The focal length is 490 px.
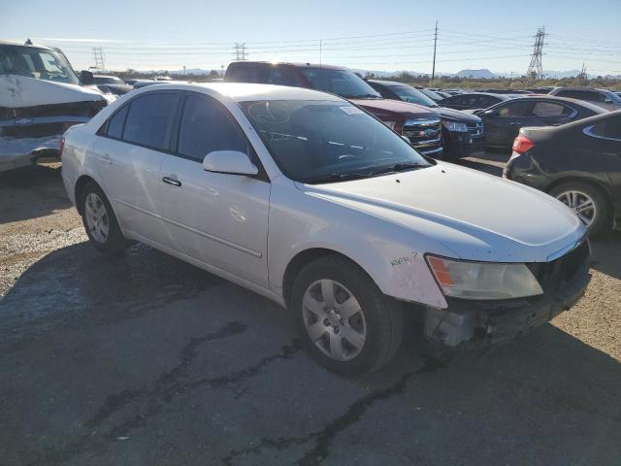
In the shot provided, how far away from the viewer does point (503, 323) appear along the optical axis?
2.53 meters

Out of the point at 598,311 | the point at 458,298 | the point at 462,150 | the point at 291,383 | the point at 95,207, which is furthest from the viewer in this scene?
the point at 462,150

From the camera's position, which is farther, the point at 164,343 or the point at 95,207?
the point at 95,207

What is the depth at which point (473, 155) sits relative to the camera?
992 cm

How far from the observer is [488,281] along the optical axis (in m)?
2.53

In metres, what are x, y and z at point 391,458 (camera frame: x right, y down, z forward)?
(0.39, 1.09, 2.37)

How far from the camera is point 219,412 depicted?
269 cm

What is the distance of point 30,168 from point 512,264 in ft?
31.6

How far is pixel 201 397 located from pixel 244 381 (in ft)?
0.91

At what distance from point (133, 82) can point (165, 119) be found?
30.3 metres

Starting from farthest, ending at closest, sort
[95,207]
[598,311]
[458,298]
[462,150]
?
[462,150] → [95,207] → [598,311] → [458,298]

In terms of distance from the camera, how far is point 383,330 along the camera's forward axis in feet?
8.84

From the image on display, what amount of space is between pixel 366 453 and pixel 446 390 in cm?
75

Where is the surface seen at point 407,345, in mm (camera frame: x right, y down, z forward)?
(552, 641, 2820)

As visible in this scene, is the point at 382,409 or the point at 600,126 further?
the point at 600,126

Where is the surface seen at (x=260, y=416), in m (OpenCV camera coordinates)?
(-0.27, 0.99, 2.65)

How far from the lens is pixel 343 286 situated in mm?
2814

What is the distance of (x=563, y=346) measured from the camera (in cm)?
339

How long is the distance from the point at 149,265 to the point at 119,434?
2461mm

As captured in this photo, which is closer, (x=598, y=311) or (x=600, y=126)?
(x=598, y=311)

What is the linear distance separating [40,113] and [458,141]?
24.5 feet

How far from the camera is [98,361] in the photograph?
3.17 m

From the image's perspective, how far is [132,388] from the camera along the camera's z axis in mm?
2891
